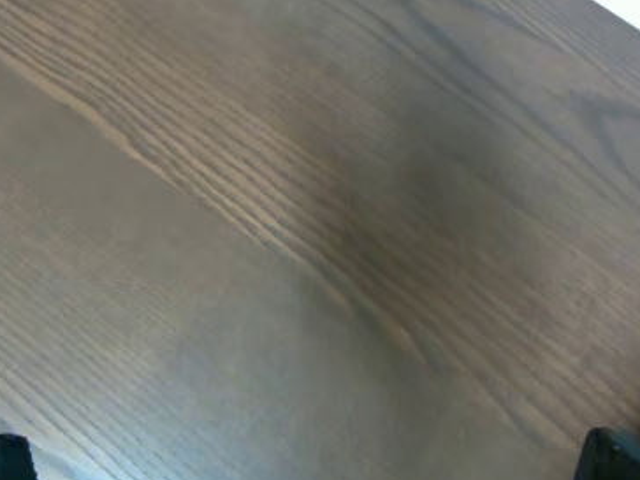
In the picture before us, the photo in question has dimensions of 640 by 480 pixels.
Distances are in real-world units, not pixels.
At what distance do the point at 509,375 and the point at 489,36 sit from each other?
0.909ft

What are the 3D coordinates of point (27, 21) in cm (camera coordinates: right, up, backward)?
(-22.6, 16.8, -43.2)

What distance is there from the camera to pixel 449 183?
0.440m

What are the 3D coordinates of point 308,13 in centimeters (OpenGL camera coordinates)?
(-1.0, 18.4, -46.8)

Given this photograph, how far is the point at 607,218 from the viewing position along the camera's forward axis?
450 mm

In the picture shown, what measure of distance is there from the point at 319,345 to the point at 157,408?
0.376 ft

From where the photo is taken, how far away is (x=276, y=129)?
0.433m

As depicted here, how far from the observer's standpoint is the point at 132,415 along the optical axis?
35.9 cm

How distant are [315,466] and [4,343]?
21.9cm

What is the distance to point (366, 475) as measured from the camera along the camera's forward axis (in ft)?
1.209

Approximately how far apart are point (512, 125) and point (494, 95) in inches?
1.13

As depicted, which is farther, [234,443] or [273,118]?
[273,118]

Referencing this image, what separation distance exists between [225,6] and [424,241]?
24.5 centimetres

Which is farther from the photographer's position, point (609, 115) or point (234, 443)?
point (609, 115)

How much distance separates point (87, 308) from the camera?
0.374m

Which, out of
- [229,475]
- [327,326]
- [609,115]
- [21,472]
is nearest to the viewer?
[21,472]

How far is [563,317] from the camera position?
42.1 centimetres

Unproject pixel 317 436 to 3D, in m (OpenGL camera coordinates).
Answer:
(-0.002, -0.129, -0.371)

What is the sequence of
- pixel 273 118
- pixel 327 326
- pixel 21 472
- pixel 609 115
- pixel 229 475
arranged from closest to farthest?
pixel 21 472 → pixel 229 475 → pixel 327 326 → pixel 273 118 → pixel 609 115

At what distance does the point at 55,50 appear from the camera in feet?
1.404

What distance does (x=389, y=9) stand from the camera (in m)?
0.480

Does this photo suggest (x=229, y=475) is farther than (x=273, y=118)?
No

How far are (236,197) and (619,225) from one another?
0.294 m
